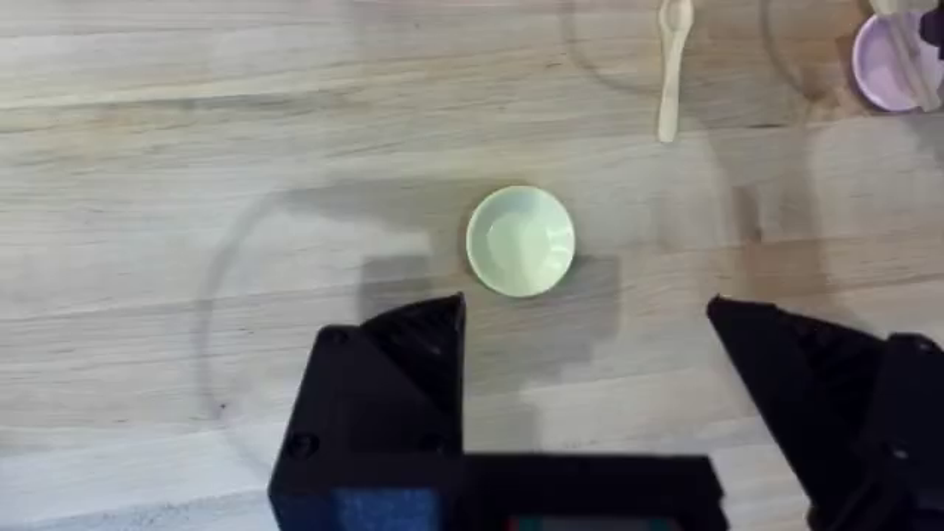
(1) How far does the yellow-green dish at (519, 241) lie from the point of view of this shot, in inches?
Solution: 15.5
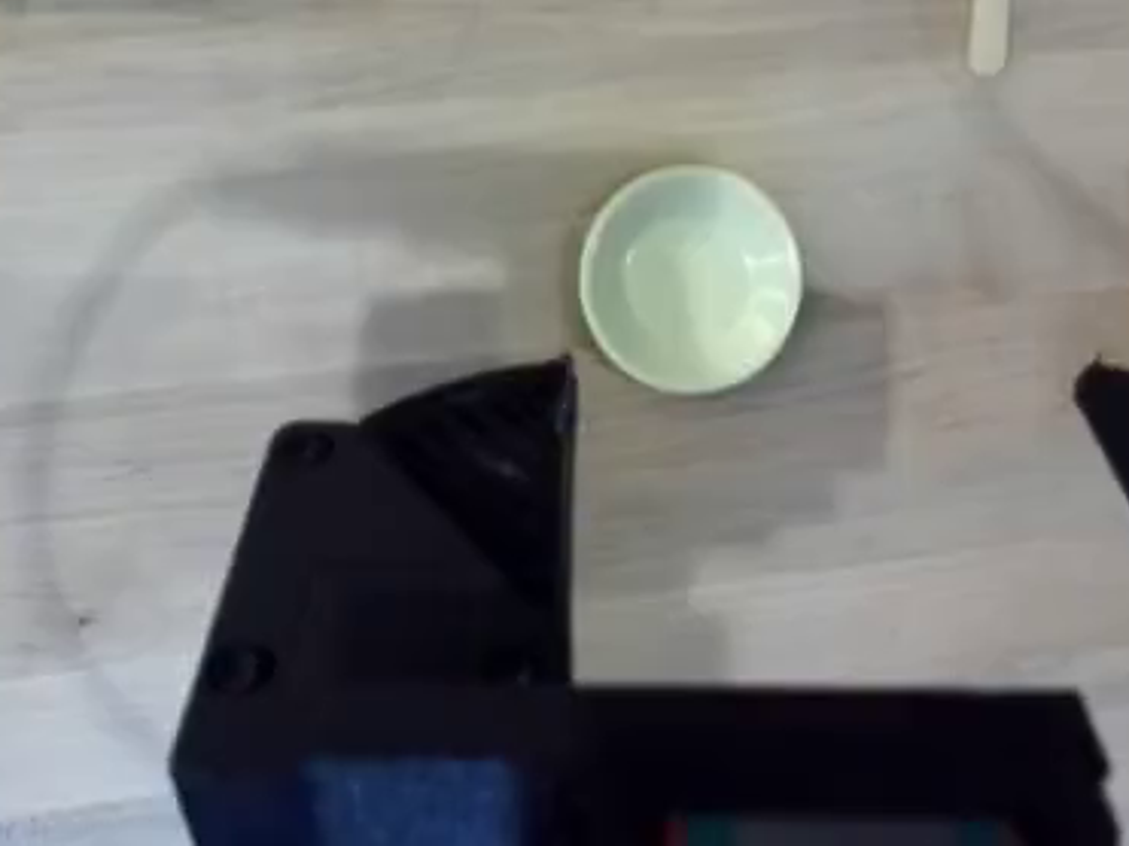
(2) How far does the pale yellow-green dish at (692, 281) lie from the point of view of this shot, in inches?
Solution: 15.7
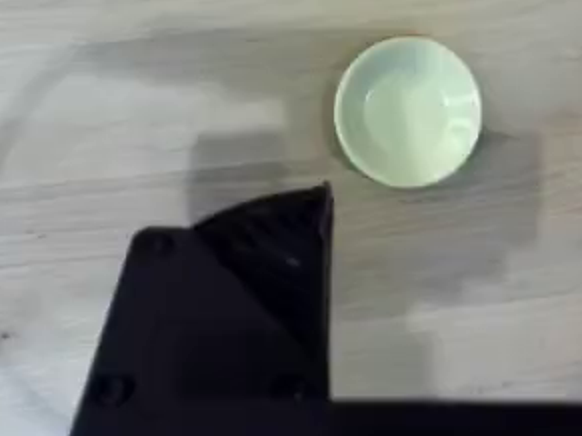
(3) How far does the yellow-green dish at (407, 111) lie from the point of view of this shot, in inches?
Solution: 15.5
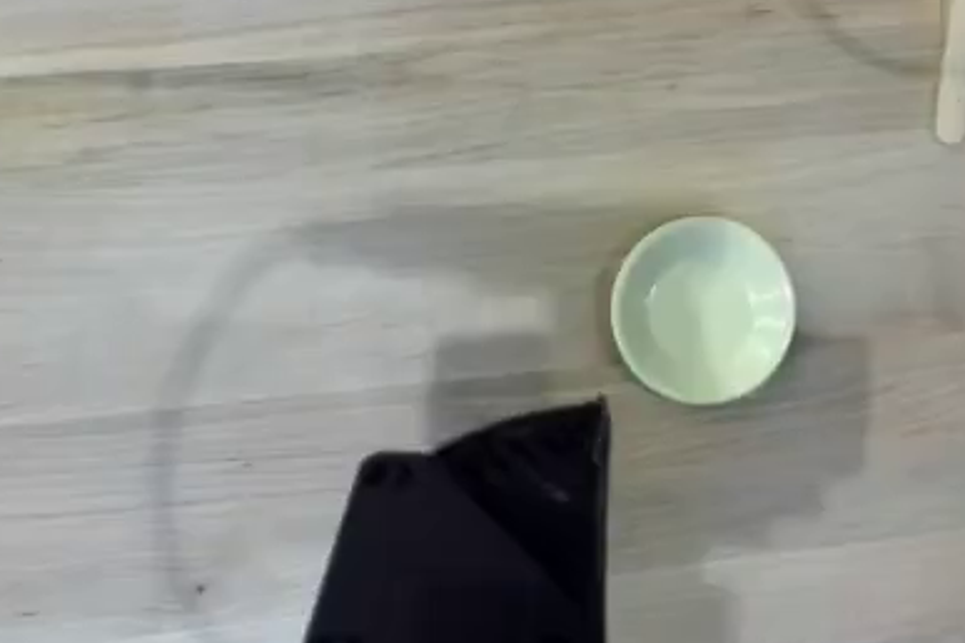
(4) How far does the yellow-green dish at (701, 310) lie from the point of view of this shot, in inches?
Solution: 15.5
